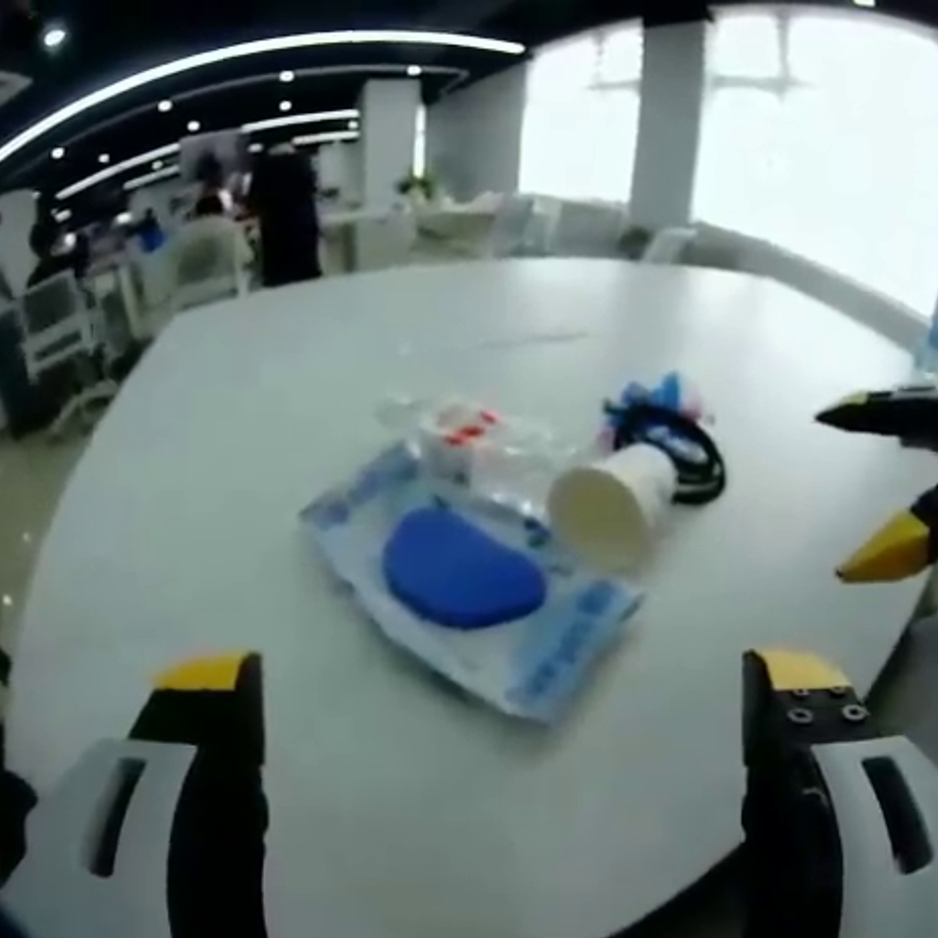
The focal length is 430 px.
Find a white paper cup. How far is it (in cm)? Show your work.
Pixel: (606, 505)
Edge pixels: (557, 479), (659, 520)
Apparent size = √((659 − 557)² + (520 − 479)²) = 110 px
True size ≈ 6.6 cm
Distance from the camera = focal length × true size / apparent size = 430 × 6.6 / 110 = 25.8 cm
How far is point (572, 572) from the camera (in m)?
0.253
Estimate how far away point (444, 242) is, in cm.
301.4
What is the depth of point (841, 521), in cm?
31.9
